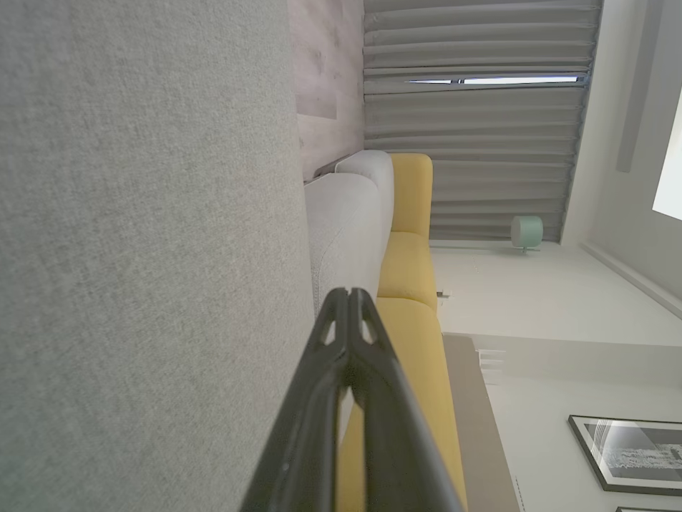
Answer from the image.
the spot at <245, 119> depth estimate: 9 in
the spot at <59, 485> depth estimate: 4 in
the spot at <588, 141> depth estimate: 125 in
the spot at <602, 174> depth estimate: 128 in
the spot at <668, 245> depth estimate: 95 in
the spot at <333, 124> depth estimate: 86 in
